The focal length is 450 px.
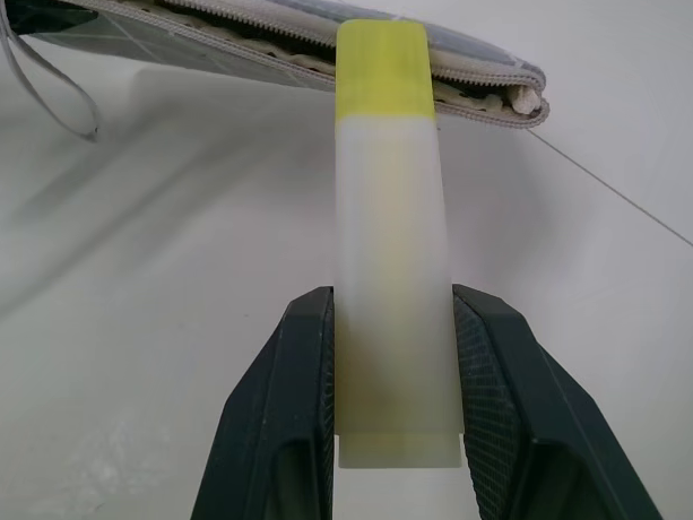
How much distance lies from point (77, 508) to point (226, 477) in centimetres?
12.0

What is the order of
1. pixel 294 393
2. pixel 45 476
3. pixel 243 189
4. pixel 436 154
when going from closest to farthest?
pixel 294 393
pixel 436 154
pixel 45 476
pixel 243 189

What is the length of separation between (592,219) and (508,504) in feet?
0.631

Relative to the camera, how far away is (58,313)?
17.1cm

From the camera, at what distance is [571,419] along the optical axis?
0.060 m

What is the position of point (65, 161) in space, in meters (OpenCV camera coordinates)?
(-0.132, -0.047, 0.207)

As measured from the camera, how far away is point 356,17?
0.119 m

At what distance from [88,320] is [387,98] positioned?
142mm

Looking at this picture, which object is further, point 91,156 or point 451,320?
point 91,156

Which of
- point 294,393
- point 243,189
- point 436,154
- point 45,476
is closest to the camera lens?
point 294,393

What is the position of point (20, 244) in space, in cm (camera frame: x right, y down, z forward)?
(-13.7, -0.6, 18.4)

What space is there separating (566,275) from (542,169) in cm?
6.4

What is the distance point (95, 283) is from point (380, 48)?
144 millimetres

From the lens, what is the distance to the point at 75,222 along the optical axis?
7.59 inches

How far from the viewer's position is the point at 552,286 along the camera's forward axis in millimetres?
196

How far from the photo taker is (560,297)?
7.60 inches

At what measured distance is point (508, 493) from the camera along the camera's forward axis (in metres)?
0.064

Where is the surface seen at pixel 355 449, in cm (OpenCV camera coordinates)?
(0.2, 3.4, 7.9)

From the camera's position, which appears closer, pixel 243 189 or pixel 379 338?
pixel 379 338

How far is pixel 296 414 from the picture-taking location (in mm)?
62

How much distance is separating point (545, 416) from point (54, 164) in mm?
229

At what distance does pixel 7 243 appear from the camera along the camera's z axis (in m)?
0.184

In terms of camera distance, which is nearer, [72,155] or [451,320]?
[451,320]
